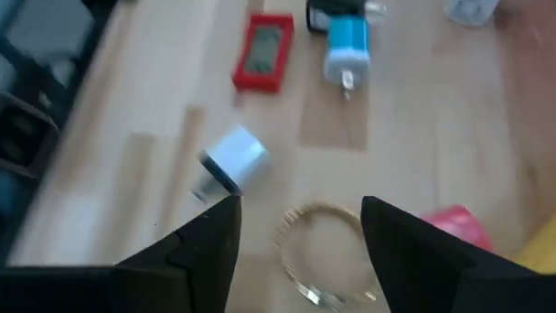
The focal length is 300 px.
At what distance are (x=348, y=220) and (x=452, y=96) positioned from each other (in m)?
0.111

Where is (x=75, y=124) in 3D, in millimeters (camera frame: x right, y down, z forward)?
(-163, -25, 235)

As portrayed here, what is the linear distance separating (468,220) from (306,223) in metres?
0.086

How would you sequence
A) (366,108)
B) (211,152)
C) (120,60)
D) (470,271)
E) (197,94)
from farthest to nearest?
(120,60)
(197,94)
(366,108)
(211,152)
(470,271)

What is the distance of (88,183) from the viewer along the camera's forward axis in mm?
215

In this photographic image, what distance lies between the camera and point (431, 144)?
0.633ft

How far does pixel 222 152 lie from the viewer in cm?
17.9

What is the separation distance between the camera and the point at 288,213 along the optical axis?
0.619 feet

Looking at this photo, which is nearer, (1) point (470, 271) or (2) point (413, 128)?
(1) point (470, 271)

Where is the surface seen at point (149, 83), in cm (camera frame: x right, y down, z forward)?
(-10.5, -5.9, 24.1)

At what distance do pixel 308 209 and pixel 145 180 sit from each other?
4.59 inches

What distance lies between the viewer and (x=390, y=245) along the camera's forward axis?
8.5cm

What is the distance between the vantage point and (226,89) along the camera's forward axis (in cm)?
22.9

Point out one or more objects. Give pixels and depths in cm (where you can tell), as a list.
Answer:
- blue plug [348, 44]: 19.3 cm
- white plug [229, 162]: 17.8 cm
- small pink block [456, 225]: 14.7 cm
- thin metal watch band [321, 252]
- flat red rectangular case [266, 51]: 22.2 cm

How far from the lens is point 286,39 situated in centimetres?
22.3

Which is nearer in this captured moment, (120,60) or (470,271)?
(470,271)

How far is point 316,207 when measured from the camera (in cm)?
18.7

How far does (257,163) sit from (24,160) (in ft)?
0.536
